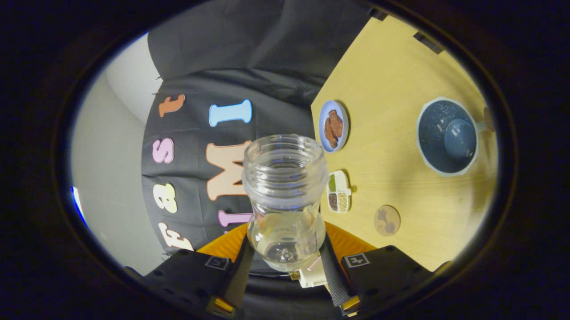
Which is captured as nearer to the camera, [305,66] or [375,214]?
[375,214]

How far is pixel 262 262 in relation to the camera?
0.692 m

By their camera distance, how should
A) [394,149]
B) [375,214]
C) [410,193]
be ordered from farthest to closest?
1. [375,214]
2. [394,149]
3. [410,193]

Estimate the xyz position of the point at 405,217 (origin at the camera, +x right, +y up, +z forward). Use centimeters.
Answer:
(21.4, -11.1, 18.9)

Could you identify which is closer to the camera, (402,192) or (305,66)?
(402,192)

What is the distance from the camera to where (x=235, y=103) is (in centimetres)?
82.6

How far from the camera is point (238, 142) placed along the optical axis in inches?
31.34

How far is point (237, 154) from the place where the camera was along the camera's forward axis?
0.784m

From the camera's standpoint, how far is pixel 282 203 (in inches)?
2.97

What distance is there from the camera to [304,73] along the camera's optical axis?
0.859 m

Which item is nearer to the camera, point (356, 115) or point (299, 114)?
point (356, 115)

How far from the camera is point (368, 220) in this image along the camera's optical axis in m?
0.292

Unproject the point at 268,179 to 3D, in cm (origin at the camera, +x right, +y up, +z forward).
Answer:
(-1.0, -0.8, 7.0)

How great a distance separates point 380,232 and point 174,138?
3.886 ft

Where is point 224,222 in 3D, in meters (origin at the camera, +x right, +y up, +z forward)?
(-0.379, -0.381, 0.732)

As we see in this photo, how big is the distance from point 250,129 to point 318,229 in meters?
0.816

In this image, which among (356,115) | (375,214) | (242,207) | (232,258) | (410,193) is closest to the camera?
(232,258)

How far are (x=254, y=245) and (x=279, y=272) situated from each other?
0.901m

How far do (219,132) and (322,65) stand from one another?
0.856 metres

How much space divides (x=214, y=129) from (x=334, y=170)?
0.735 meters

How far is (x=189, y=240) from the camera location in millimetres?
699

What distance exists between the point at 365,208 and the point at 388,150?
17.0cm

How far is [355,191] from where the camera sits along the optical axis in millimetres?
364
